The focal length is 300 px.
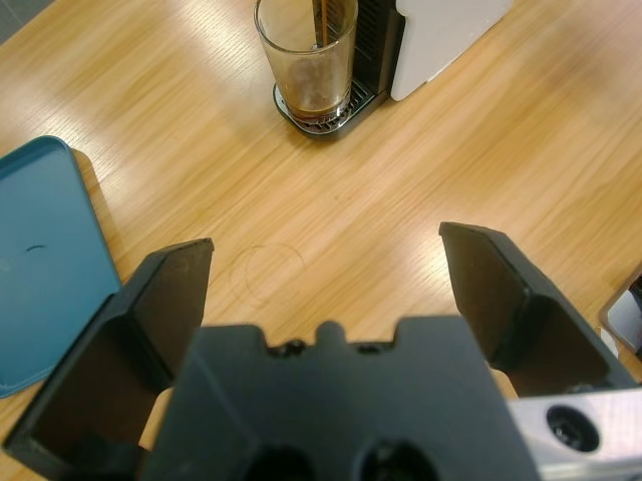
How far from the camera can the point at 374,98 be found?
27.7 centimetres

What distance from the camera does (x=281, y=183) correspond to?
0.959 ft

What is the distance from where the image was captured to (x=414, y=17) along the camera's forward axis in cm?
20.6

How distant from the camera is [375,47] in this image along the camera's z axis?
0.233 m

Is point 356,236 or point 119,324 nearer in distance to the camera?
point 119,324

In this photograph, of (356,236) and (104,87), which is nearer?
(356,236)

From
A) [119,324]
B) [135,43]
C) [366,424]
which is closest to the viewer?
[366,424]

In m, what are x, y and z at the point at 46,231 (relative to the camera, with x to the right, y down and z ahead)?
(-0.281, -0.028, 0.293)

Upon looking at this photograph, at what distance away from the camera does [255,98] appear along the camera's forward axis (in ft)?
1.012

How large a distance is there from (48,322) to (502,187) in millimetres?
449

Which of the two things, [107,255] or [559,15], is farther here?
[559,15]

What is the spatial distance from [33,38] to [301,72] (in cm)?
38.2

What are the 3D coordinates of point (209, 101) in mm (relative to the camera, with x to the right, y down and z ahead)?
(-123, -165, 310)

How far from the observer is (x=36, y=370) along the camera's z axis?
0.893ft

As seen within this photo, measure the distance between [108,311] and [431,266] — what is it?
9.82 inches

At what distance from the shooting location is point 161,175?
299 mm

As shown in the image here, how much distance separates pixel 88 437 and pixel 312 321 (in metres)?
0.213

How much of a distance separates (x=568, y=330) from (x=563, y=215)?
0.270 meters

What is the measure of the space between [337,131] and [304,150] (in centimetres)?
3.8

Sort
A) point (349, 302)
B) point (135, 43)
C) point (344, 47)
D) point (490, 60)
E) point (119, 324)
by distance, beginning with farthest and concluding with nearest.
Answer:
point (135, 43) → point (490, 60) → point (349, 302) → point (344, 47) → point (119, 324)

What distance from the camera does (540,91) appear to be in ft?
0.970

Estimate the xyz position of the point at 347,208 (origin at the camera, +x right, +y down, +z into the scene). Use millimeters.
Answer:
(19, -49, 285)

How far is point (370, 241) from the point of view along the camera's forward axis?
0.916 feet
